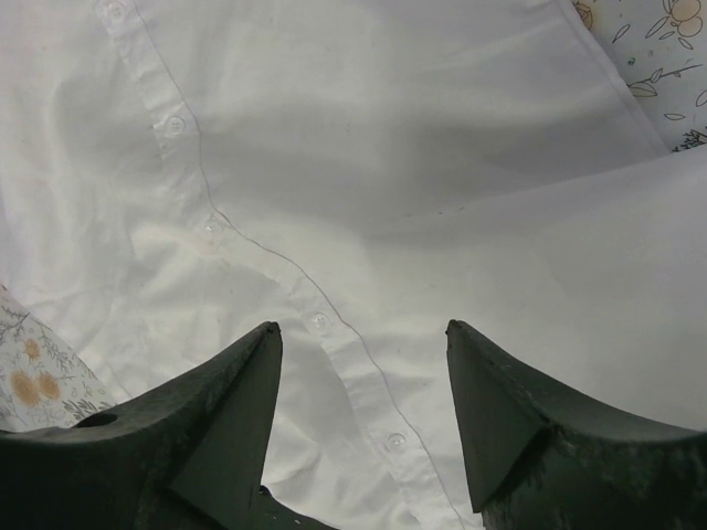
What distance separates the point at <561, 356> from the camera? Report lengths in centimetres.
25 centimetres

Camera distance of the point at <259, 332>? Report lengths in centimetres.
13 centimetres

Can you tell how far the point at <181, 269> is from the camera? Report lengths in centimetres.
33 centimetres

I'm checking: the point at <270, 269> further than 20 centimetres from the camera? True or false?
true

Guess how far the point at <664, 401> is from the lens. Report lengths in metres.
0.24 metres

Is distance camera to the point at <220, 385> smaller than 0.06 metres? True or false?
false

